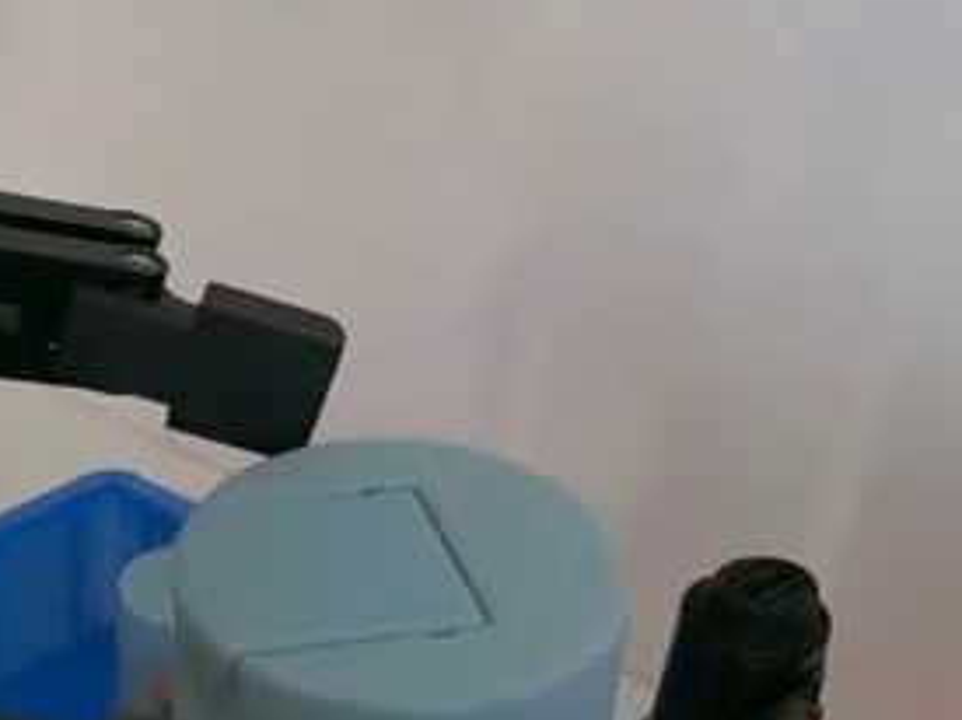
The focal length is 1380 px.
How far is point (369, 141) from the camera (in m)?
0.58
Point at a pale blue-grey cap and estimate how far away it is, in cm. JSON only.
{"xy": [400, 613], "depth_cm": 11.4}
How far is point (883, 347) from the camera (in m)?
0.48
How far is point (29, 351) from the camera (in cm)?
17.8
